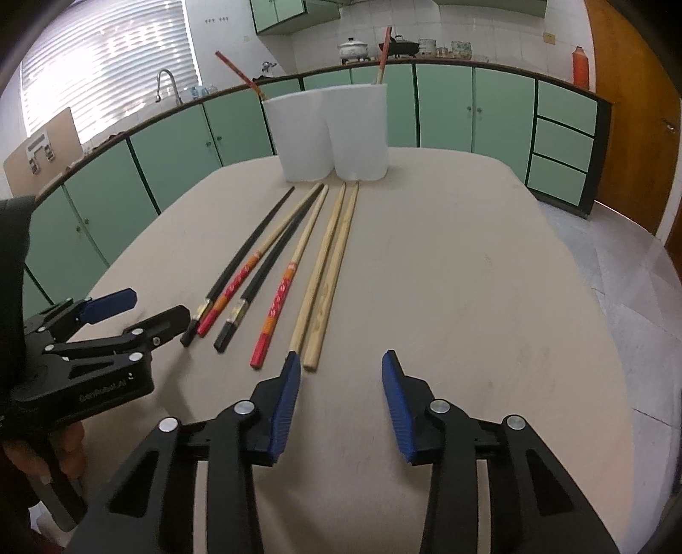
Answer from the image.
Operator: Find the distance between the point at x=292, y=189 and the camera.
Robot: 0.312m.
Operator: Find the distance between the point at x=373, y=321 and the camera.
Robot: 0.154m.
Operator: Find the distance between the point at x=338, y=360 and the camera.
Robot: 0.138m.
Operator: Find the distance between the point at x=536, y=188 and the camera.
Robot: 1.145m.
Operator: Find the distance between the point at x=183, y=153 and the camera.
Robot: 1.144m.
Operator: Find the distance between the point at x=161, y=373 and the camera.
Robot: 0.143m.
